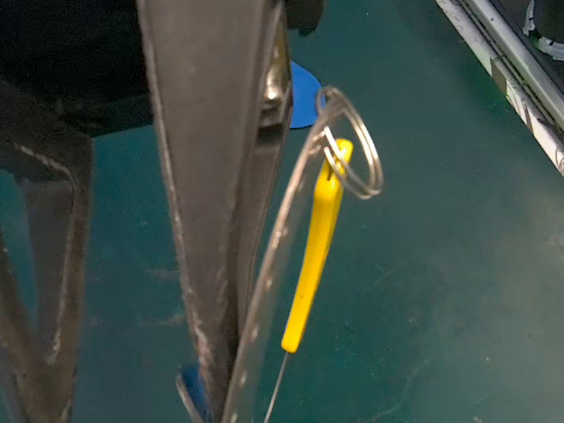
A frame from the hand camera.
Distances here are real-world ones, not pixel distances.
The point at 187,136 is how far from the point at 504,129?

38.5 centimeters

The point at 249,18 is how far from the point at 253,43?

0.4 centimeters

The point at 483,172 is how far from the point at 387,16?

17.9 centimeters

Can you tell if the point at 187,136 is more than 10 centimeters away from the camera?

nope

